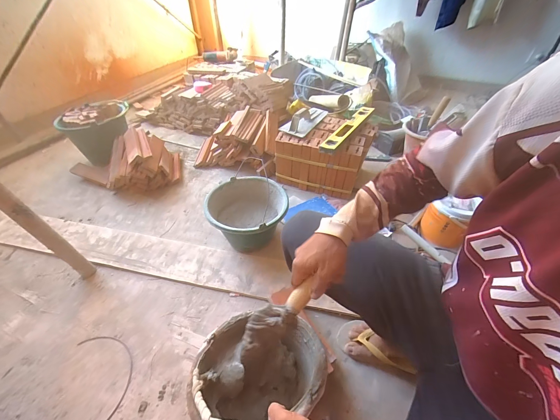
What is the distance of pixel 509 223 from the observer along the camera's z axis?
0.766 feet

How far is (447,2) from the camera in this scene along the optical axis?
149.3 cm

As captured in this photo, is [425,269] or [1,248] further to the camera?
[1,248]

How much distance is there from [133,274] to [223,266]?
0.291m

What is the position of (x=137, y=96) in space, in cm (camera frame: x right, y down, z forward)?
(-103.7, -82.5, 183.6)

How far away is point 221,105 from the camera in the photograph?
4.500ft

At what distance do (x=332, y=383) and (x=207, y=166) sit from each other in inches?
40.88

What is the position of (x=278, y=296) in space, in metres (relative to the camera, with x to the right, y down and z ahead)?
(-0.004, 0.246, 0.720)

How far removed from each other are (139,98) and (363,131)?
167.0cm

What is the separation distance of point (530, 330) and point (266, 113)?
1234 millimetres

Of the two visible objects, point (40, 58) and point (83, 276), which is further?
point (40, 58)

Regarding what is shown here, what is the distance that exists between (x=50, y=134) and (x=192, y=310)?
1360mm

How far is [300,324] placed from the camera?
22.18 inches

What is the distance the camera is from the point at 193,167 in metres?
1.278

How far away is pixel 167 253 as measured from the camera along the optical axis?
88.9 cm

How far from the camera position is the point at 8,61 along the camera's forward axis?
128.7 cm

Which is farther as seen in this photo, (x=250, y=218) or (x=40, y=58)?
(x=40, y=58)

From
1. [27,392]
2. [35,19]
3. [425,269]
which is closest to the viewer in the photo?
[425,269]

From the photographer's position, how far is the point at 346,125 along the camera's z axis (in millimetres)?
1032

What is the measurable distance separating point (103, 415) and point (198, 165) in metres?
0.979

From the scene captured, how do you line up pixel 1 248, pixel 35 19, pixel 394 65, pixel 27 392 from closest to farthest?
1. pixel 27 392
2. pixel 1 248
3. pixel 35 19
4. pixel 394 65

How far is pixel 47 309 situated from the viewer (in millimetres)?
753

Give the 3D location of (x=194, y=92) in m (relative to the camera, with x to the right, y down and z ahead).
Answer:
(-0.473, -0.651, 1.396)
